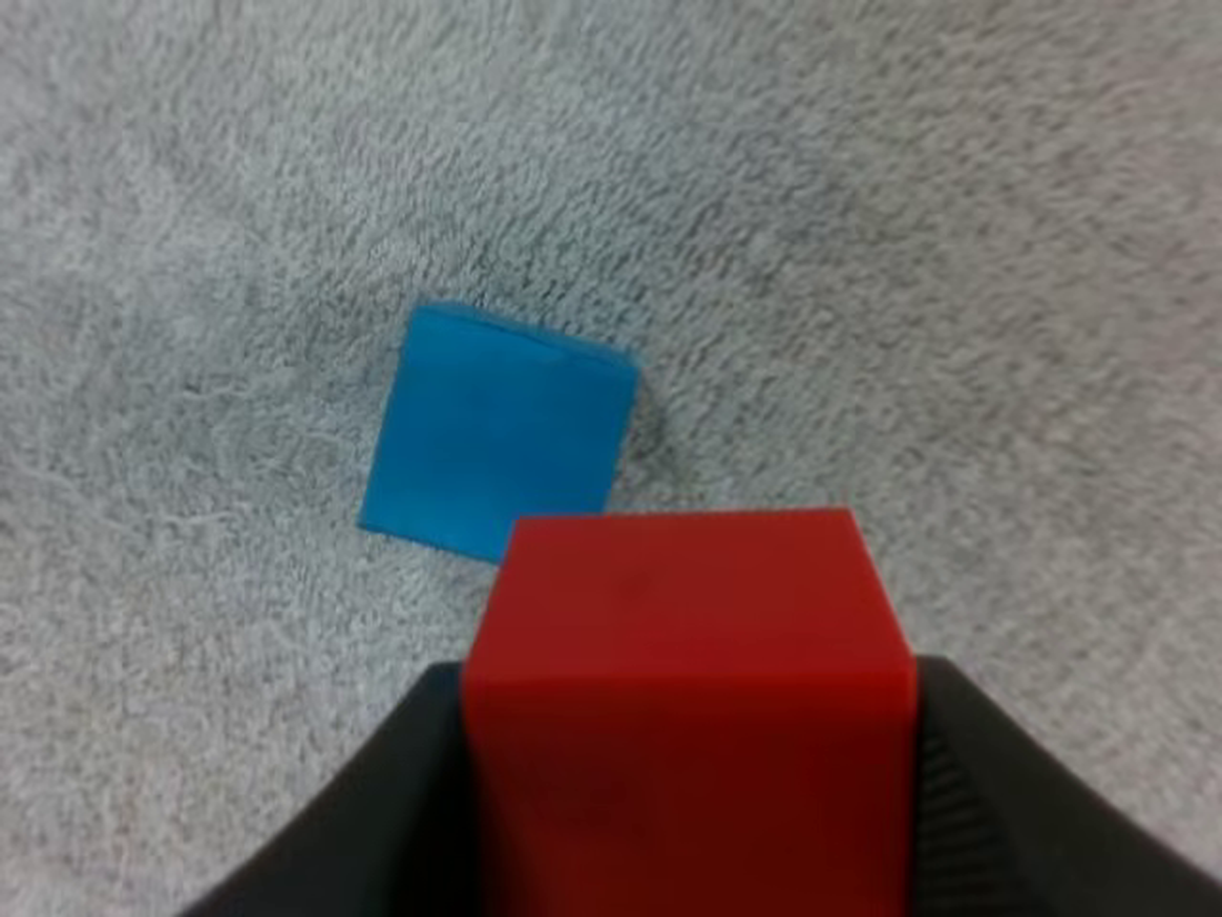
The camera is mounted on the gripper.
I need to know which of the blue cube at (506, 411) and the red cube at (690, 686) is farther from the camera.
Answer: blue cube
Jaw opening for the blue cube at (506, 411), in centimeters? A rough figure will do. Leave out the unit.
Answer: 4
